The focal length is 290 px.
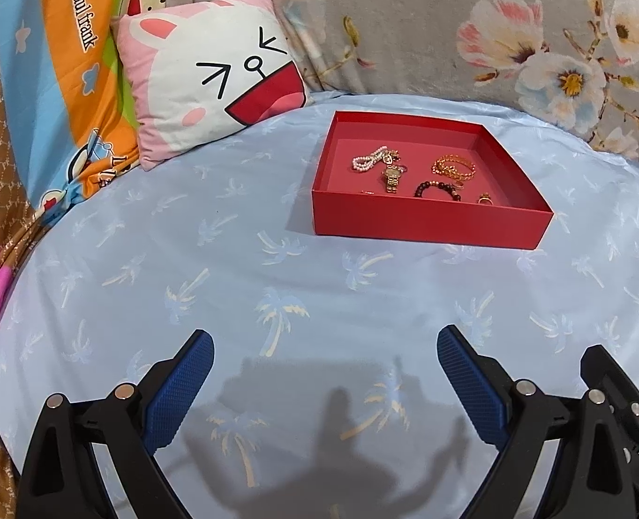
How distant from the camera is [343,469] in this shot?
0.448ft

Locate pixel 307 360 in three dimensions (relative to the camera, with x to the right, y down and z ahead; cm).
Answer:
(-0.8, 6.9, 18.9)

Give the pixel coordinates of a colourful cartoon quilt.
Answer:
(41, 83)

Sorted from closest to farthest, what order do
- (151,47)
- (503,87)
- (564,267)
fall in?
(564,267) → (151,47) → (503,87)

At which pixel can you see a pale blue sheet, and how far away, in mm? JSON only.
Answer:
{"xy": [229, 279], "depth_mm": 241}

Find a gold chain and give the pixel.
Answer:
(453,168)

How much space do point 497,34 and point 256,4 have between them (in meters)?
0.497

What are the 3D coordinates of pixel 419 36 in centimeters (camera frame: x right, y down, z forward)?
(19.7, -43.4, 41.4)

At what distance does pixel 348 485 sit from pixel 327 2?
70.9 cm

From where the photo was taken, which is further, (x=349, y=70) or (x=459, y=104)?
(x=349, y=70)

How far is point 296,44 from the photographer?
0.526 m

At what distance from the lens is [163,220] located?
307mm

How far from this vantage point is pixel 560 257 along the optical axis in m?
0.238

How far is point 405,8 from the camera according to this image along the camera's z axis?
37.2 centimetres

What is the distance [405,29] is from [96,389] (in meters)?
0.698

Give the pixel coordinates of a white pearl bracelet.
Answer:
[369,159]

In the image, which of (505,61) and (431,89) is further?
(431,89)

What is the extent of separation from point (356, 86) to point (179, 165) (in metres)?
0.415

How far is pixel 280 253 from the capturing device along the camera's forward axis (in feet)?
0.860

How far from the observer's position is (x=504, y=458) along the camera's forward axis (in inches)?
1.63

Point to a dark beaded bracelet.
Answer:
(438,189)

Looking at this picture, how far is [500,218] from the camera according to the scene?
228 millimetres

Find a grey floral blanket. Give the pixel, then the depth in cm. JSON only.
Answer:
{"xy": [416, 27], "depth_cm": 39.9}
